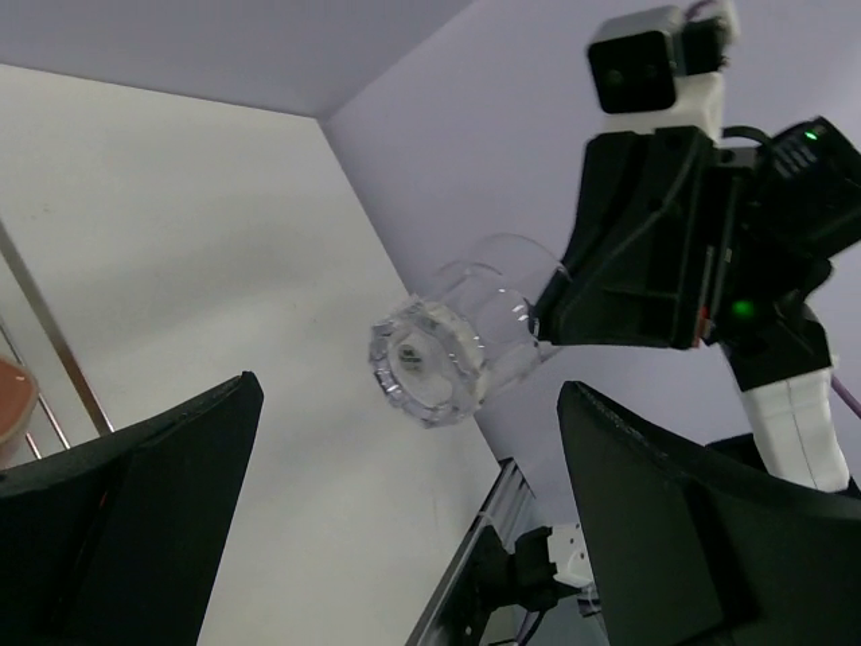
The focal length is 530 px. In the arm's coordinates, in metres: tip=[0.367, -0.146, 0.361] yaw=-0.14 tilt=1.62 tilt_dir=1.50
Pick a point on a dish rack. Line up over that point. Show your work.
Dish rack: pixel (46, 438)
Going straight down, the gripper lands: left of the image
Gap right in the image ≈ -0.009 m (measured in the arm's xy plane; from this camera angle, the point appears right of the landing spot)
Gap up in the image ≈ 0.112 m
Image right, in the arm's axes = (cos(yaw), sin(yaw)) = (cos(-0.14), sin(-0.14)) = (0.990, -0.140)
Image up, in the arm's axes = (-sin(yaw), cos(yaw)) = (0.140, 0.990)
Move = gap right × image right + gap up × image up = -0.009 × (0.990, -0.140) + 0.112 × (0.140, 0.990) = (0.007, 0.112) m
Target = tip + move = (0.367, -0.146) + (0.007, 0.112) = (0.374, -0.034) m
Length of the move = √(0.007² + 0.112²) = 0.112 m
Lined up to begin with (within 0.02 m)? 0.112 ≥ 0.02, so no
